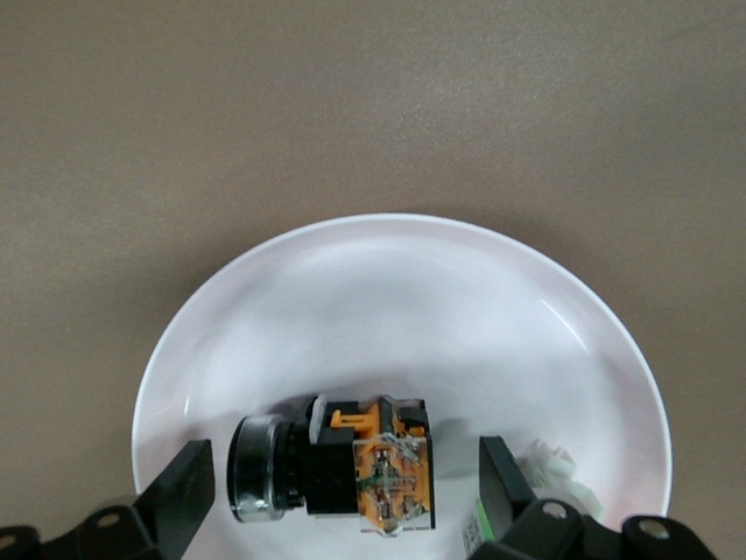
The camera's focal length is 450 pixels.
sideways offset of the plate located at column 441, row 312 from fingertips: right 0.03m
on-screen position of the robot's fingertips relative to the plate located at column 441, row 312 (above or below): below
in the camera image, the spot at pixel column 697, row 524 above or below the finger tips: below
